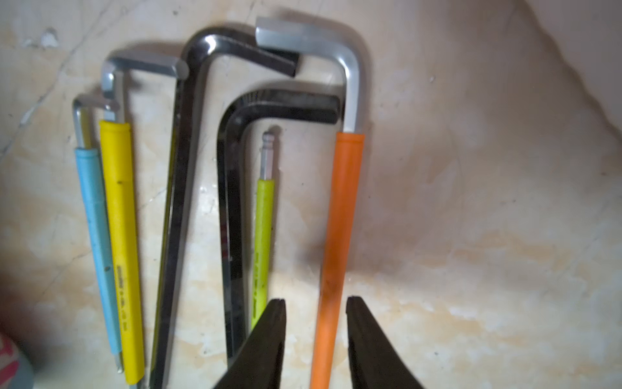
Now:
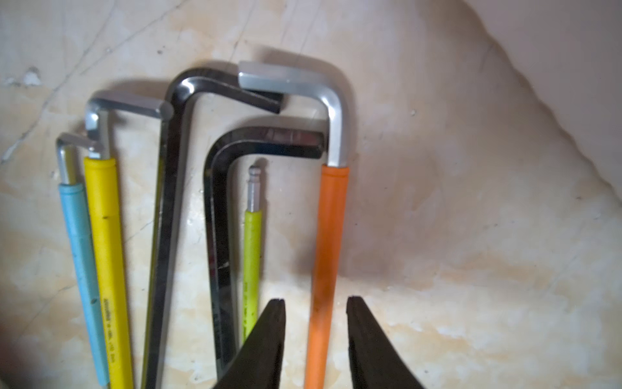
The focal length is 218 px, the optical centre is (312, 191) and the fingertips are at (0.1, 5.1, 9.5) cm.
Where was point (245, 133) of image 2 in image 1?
[260, 95]
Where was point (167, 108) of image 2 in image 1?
[182, 67]
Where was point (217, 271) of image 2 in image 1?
[229, 241]
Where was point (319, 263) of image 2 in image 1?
[331, 237]
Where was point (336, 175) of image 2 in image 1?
[352, 141]
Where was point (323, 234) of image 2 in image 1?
[336, 205]
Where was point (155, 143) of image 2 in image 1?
[169, 108]
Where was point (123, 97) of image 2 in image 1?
[139, 55]
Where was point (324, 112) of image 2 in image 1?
[340, 76]
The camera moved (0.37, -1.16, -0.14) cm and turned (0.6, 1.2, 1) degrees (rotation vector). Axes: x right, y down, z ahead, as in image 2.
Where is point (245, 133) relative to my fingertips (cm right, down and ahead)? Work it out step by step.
In image 1: (260, 95)
Lens distortion: small, but non-square pixels can throw off triangulation
Depth by eye ≈ 8.5 cm
Right of the camera ≈ -2.6 cm
Down from the camera ≈ -2.1 cm
Offset = (right, down, depth) − fingertips = (-2.6, -2.1, 8.5) − (0.1, 5.1, 9.5) = (-2.7, -7.2, -1.0) cm
Between the fingers? no
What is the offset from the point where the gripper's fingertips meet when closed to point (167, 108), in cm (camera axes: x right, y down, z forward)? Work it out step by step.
In image 1: (182, 67)
Lens distortion: small
Without the rotation = (182, 67) rotated by (-0.6, -1.2, -1) degrees = (174, 71)
Parallax in y = 71 − 108 = -37 px
Pixels from centre = 71 − 191 = -120 px
Depth = (focal length × move down − pixels from centre × move ahead) ÷ parallax = (218 × (-1.16) − (-120) × (-0.14)) ÷ (-37) = (-252.88 − 16.8) ÷ (-37) = -269.68 ÷ (-37) = 7.3 cm
Right of the camera ≈ -4.9 cm
Down from the camera ≈ -2.6 cm
Offset = (right, down, depth) − fingertips = (-4.9, -2.6, 7.3) − (0.1, 5.1, 9.5) = (-5.0, -7.7, -2.2) cm
Between the fingers? no
